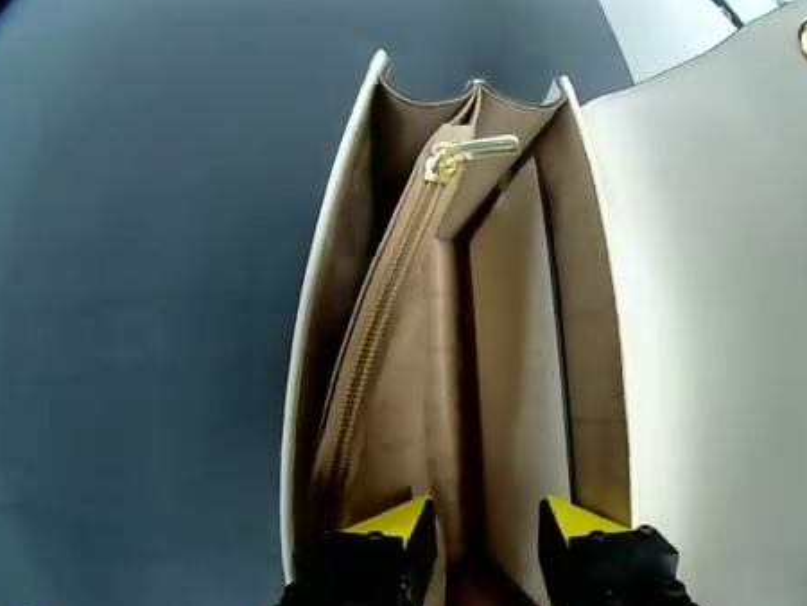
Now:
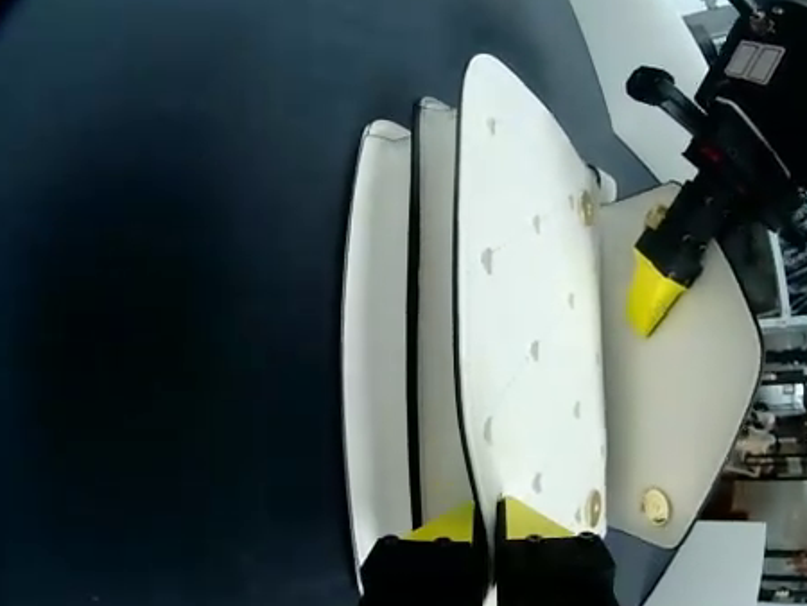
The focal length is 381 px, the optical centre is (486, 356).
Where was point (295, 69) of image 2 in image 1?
[278, 135]
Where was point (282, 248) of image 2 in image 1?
[261, 273]
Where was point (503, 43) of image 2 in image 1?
[500, 67]
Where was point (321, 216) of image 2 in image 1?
[293, 247]
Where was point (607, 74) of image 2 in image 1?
[644, 79]
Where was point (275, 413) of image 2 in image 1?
[247, 388]
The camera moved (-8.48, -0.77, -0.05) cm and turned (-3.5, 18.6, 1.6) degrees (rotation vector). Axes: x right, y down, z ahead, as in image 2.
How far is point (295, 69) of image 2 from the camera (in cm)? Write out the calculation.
Match in image 1: (278, 135)
Lens distortion: too large to triangulate
Depth by eye: about 11.0 cm
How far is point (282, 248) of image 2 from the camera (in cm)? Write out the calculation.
Match in image 1: (261, 273)
Lens distortion: too large to triangulate
Depth by eye: about 11.3 cm
